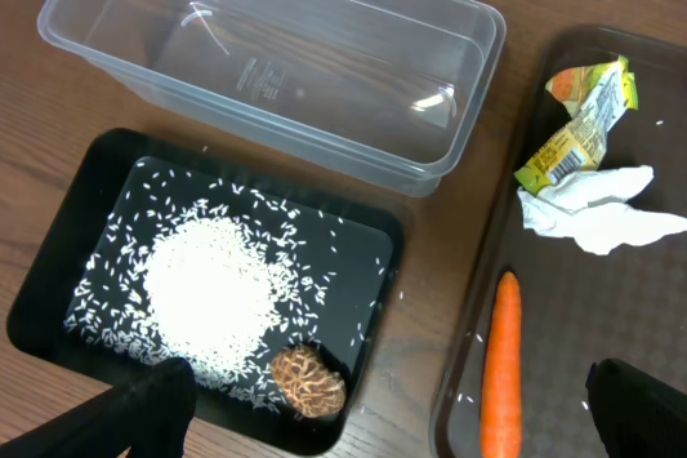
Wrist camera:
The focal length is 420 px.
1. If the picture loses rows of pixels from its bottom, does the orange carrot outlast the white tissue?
no
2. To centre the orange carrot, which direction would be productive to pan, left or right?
right
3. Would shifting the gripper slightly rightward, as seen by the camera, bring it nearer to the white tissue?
yes
